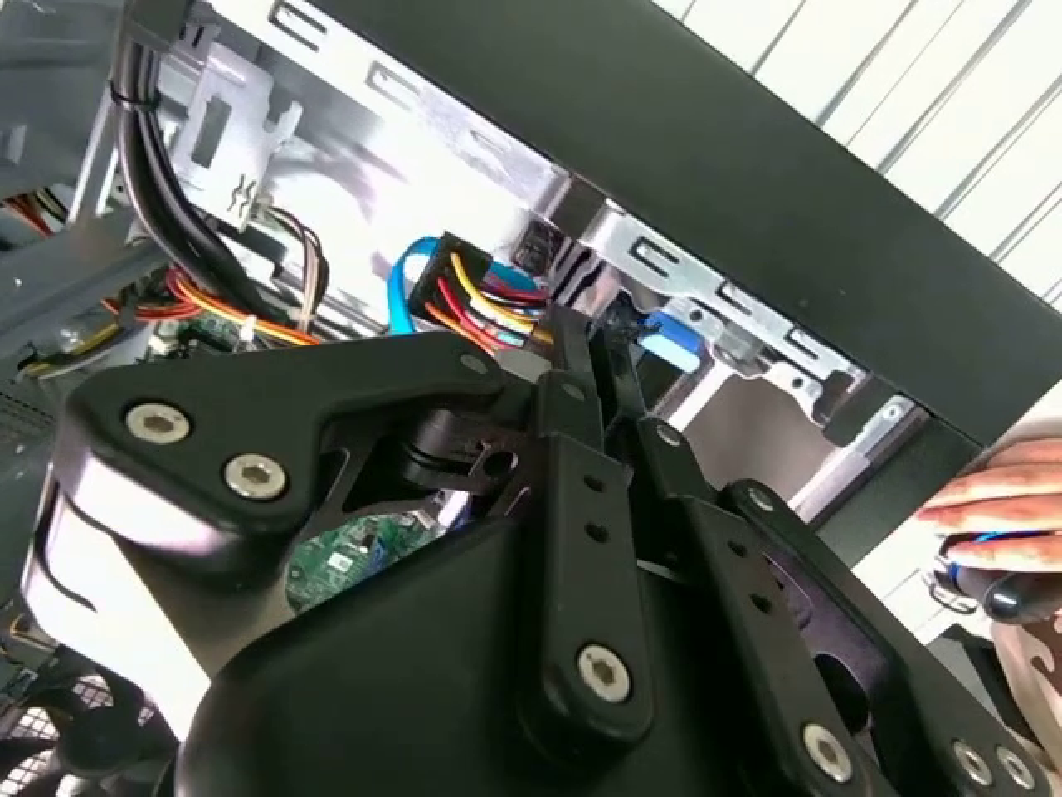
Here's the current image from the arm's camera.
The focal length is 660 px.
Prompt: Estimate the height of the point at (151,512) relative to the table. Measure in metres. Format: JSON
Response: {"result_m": 0.269}

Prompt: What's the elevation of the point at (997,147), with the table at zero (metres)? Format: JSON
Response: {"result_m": 0.000}

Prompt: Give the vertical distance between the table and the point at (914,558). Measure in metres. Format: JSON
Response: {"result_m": 0.000}

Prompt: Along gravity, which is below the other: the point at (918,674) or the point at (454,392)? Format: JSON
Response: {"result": "point at (454,392)"}

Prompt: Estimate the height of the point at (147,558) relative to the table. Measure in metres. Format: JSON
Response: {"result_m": 0.269}

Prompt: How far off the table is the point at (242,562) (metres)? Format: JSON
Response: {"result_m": 0.269}

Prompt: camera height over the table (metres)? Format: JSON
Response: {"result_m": 0.321}

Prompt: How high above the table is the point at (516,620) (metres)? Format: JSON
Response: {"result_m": 0.267}

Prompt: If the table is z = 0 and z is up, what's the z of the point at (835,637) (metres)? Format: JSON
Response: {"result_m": 0.248}

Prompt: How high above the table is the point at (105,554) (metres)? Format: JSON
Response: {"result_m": 0.268}

